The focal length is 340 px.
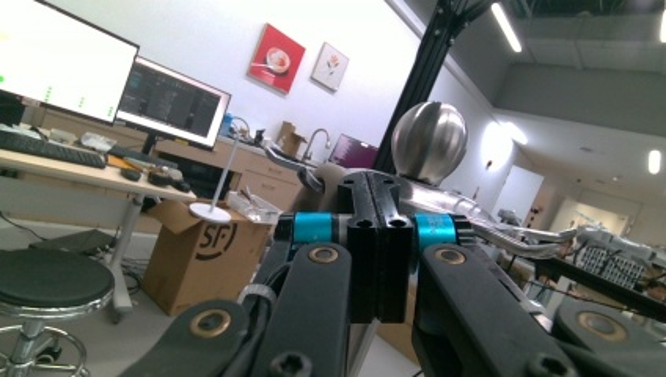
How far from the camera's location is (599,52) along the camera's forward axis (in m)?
4.434

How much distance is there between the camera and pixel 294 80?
3.257 m

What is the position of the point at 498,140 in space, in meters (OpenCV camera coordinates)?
(2.623, -0.752, 5.387)

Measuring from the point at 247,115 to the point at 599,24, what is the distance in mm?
4313

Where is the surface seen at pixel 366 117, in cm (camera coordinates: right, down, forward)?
(38.1, -80.9, 389.1)

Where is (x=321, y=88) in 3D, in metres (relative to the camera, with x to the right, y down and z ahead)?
(-0.122, -1.003, 3.445)

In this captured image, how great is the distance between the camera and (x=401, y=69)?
158.37 inches

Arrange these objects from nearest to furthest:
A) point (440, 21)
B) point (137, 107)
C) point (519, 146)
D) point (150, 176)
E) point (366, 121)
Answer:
1. point (440, 21)
2. point (150, 176)
3. point (137, 107)
4. point (366, 121)
5. point (519, 146)

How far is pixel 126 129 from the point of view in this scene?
2.085 meters

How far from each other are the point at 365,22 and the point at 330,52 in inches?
21.03

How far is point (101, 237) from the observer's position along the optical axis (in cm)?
205.4

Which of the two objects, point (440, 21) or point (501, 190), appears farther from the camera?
point (501, 190)

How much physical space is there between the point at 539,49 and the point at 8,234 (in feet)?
20.159

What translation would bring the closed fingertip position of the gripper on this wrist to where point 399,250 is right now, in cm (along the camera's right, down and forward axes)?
(0.7, 0.8, -2.7)

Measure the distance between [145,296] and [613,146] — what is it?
223.27 inches

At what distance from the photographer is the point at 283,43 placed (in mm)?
3097

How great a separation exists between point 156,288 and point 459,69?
15.284 feet

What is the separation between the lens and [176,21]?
8.167ft

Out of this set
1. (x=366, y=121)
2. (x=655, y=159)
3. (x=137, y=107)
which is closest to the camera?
(x=137, y=107)

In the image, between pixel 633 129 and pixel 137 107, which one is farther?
pixel 633 129

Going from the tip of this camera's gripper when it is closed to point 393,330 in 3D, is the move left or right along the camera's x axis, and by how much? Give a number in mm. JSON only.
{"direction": "right", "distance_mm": 381}

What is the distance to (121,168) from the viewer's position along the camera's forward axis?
1391 mm

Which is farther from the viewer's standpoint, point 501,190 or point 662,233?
point 501,190

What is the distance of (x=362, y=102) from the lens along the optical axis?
3805 mm

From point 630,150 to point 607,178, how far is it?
445mm

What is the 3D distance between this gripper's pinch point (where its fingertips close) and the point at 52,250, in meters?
1.312

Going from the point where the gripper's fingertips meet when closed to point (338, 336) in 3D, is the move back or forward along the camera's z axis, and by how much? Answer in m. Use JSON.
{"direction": "back", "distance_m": 0.063}
